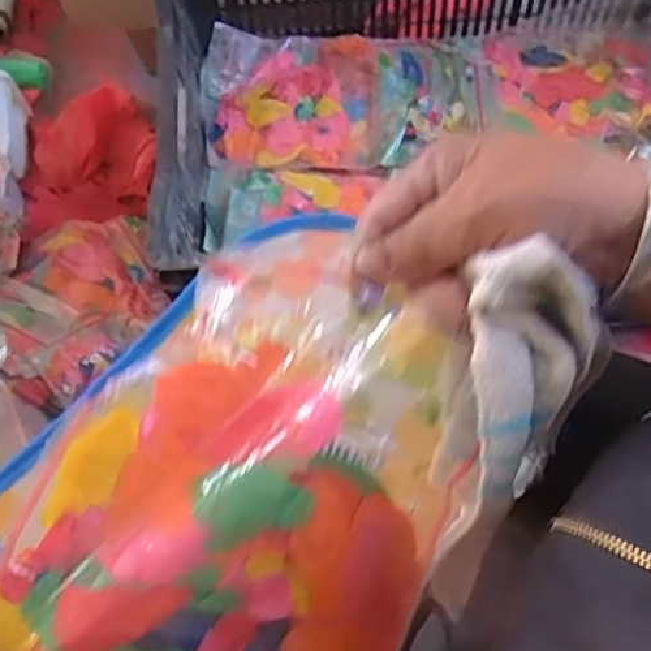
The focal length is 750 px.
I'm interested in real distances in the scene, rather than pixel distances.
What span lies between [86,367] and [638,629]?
729 mm

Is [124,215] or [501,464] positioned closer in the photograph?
[501,464]

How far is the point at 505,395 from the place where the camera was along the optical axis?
281 millimetres

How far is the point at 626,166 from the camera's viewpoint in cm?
29.6

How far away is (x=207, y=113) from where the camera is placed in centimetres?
92.6

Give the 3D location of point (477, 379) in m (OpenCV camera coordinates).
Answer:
(0.058, 0.022, 0.284)

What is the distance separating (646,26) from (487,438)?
81.8 cm

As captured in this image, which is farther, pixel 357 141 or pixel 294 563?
pixel 357 141

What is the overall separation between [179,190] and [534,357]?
1.832 ft

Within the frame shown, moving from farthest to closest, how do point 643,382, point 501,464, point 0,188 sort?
point 0,188 > point 643,382 > point 501,464

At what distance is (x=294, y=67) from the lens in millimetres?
956

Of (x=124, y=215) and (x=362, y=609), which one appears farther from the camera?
(x=124, y=215)

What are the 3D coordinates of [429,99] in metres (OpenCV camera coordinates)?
(0.121, -0.256, 0.901)

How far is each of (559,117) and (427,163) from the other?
2.118 feet

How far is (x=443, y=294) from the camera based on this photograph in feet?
1.009

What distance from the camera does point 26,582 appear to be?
0.282 m

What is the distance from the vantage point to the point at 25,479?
37.5 cm

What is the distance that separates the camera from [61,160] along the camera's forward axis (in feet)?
3.180

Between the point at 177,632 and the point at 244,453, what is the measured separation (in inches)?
2.97

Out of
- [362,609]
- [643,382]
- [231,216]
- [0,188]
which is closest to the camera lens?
[362,609]

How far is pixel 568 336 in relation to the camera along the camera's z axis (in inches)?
11.33

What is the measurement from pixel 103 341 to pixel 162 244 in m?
0.211

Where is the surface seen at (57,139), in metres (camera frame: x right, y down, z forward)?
(-0.330, -0.224, 0.972)
